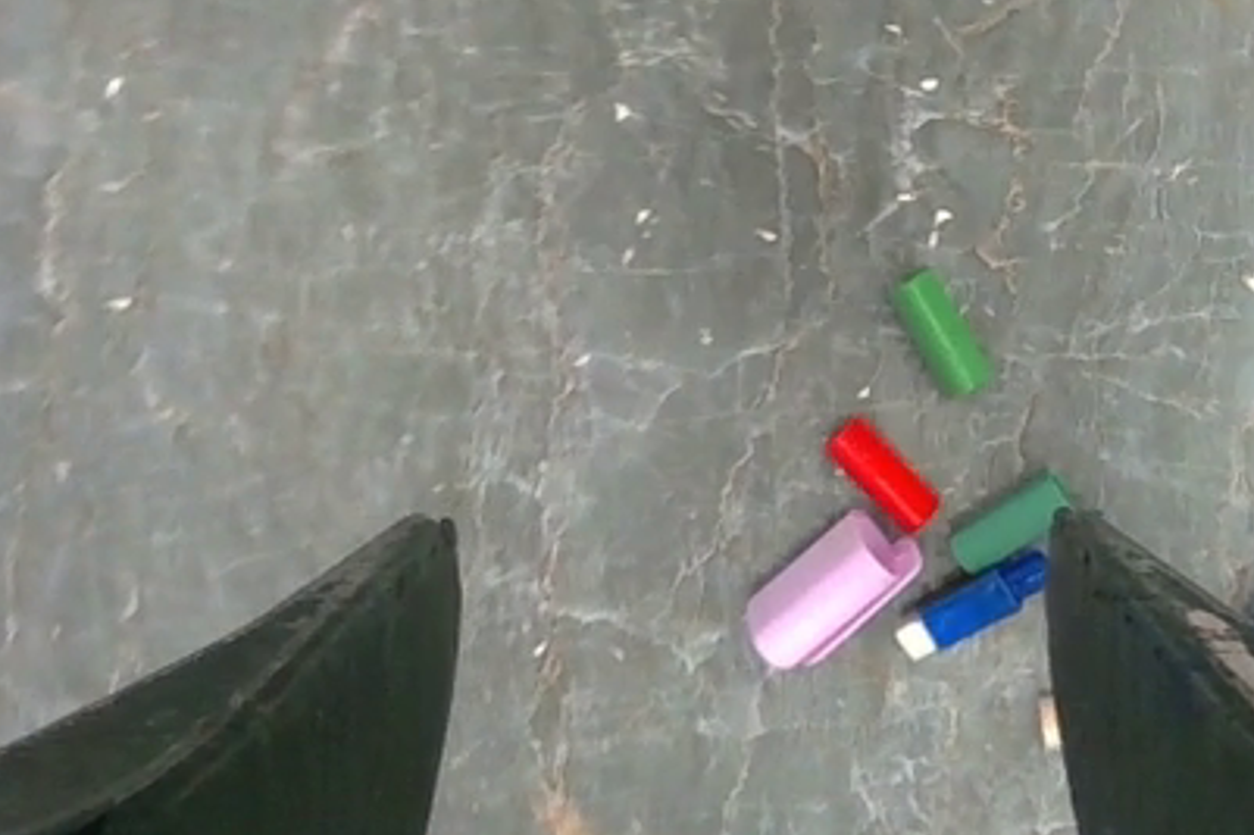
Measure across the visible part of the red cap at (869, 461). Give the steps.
Actual span ≈ 3.0 cm
Edges: (838, 430), (927, 519)
Apparent span = √((927 - 838)² + (519 - 430)²) = 126 px
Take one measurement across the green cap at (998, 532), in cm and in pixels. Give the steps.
Actual span ≈ 3.2 cm
Edges: (953, 562), (1066, 489)
Apparent span = √((1066 - 953)² + (562 - 489)²) = 135 px
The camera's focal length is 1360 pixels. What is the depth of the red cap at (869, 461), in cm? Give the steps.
Distance = focal length × actual span / apparent span = 1360 × 3.0 / 126 = 32.4 cm
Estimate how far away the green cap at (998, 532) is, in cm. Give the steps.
Distance = focal length × actual span / apparent span = 1360 × 3.2 / 135 = 32.2 cm
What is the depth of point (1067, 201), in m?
0.322
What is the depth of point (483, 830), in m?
0.376
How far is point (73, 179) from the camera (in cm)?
37.4
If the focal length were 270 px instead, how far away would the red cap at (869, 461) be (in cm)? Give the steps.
Distance = focal length × actual span / apparent span = 270 × 3.0 / 126 = 6.4 cm
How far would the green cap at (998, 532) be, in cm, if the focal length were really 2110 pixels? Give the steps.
Distance = focal length × actual span / apparent span = 2110 × 3.2 / 135 = 50.0 cm
